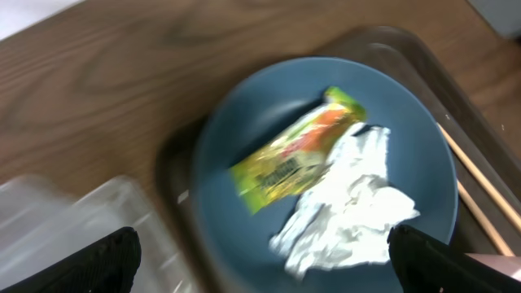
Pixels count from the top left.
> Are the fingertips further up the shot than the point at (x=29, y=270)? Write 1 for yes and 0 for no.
1
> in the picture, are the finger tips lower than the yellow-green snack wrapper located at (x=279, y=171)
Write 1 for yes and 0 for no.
1
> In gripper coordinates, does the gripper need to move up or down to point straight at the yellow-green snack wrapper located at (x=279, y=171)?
down
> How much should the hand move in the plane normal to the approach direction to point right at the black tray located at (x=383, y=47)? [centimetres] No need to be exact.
13 centimetres right, 4 centimetres up
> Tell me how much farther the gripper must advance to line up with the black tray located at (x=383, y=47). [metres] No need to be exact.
0.22 metres
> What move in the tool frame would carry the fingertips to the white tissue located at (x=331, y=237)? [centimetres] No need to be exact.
6 centimetres right, 9 centimetres down, 9 centimetres forward
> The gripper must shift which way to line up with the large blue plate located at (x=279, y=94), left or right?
right
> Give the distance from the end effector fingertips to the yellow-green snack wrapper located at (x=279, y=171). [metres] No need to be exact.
0.14 metres
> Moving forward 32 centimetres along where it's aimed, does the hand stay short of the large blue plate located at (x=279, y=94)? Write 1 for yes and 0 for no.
0
